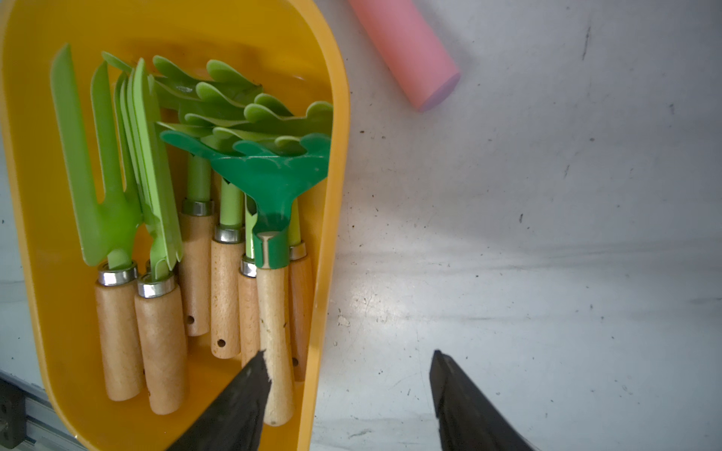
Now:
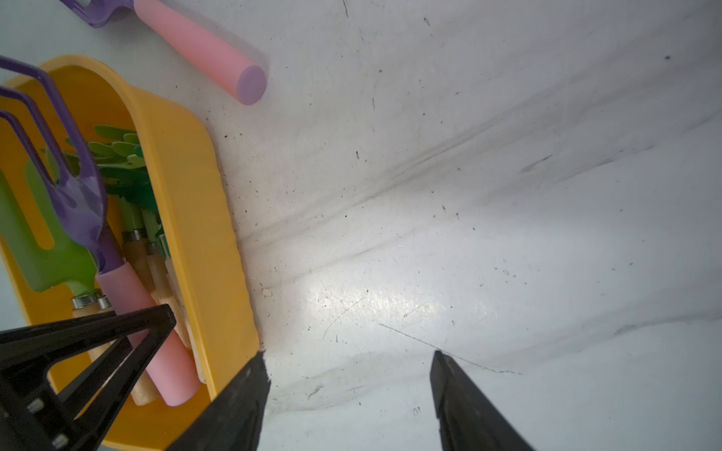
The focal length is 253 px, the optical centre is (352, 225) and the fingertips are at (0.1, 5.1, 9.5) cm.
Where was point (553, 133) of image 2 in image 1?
out of view
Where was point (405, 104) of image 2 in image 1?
[602, 187]
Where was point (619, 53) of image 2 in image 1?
out of view
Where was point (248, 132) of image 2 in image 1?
[394, 139]
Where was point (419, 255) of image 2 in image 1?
[541, 343]
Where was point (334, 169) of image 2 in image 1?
[485, 222]
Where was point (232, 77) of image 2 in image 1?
[431, 78]
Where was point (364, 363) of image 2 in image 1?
[429, 424]
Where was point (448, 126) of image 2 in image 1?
[638, 228]
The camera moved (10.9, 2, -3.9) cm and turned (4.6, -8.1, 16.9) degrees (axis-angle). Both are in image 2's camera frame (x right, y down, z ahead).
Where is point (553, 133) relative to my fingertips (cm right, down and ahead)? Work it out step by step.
Match in image 1: out of view, so can't triangulate
Depth by eye: about 14.1 cm
Right of the camera: about 11.2 cm
Down from the camera: about -4.8 cm
From the fingertips = (right, down, depth) - fingertips = (11.2, -4.8, 14.1) - (0.1, 5.1, 9.5) = (11.1, -9.9, 4.6) cm
Between the fingers? no
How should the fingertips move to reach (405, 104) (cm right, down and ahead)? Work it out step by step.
Match in image 1: (602, 187)
Lens distortion: small
Corrected for the turn = (602, 187) rotated by (-4.6, 8.1, -16.9) degrees = (653, 116)
Shift in x = 653 - 405 = 248 px
Pixels from centre = 653 - 352 = 301 px
Depth = (focal length * move right - pixels from centre * move ahead) / shift = (253 * 10.9 - 301 * (-3.9)) / 248 = (2757.7 - (-1173.9)) / 248 = 3931.6 / 248 = 15.9 cm
Right of the camera: about 3.3 cm
Down from the camera: about -7.1 cm
From the fingertips = (right, down, depth) - fingertips = (3.3, -7.1, 15.9) - (0.1, 5.1, 9.5) = (3.2, -12.2, 6.4) cm
Between the fingers? no
